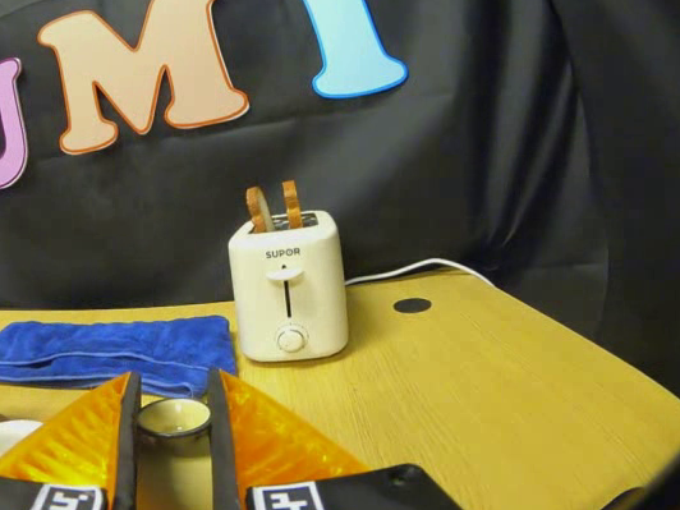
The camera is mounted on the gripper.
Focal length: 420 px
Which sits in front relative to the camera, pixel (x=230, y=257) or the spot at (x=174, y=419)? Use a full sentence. Checking pixel (x=230, y=257) against the spot at (x=174, y=419), the one with less depth is the spot at (x=174, y=419).
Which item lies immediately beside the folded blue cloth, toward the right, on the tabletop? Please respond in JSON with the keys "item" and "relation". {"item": "white toaster", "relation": "next to the folded blue cloth"}
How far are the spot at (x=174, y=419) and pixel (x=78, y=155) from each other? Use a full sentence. As the crow flies, the spot at (x=174, y=419) to pixel (x=78, y=155) is 74.1 centimeters.
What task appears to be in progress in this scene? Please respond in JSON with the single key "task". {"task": "preparing toast"}
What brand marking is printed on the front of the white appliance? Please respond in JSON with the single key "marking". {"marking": "SUPOR"}
